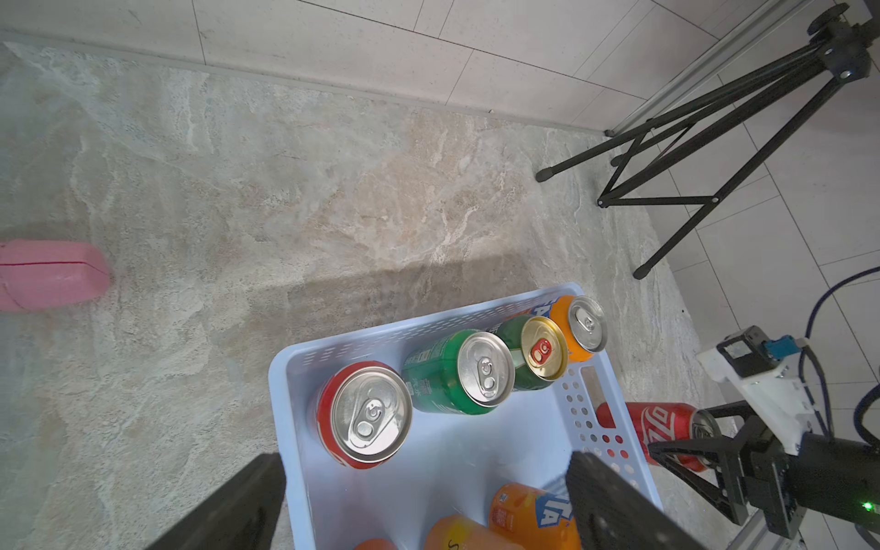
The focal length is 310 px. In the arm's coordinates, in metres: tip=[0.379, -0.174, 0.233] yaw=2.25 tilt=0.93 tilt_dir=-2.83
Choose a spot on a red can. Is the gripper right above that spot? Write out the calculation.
Red can: at (365, 414)
Spot straight below the gripper: (352, 442)
Gap right in the picture ≈ 0.006 m
Gap up in the picture ≈ 0.015 m
Picture right, in the arm's axes = (cos(yaw), sin(yaw)) = (cos(2.25), sin(2.25)) = (-0.628, 0.778)
Picture up, in the arm's axes = (-sin(yaw), cos(yaw)) = (-0.778, -0.628)
Move = gap right × picture right + gap up × picture up = 0.006 × (-0.628, 0.778) + 0.015 × (-0.778, -0.628) = (-0.015, -0.005) m
Goal = tip + move = (0.379, -0.174) + (-0.015, -0.005) = (0.364, -0.179) m
Length of the move = √((-0.015)² + (-0.005)²) = 0.016 m
Lined up (within 0.02 m)? 0.016 < 0.02, so yes
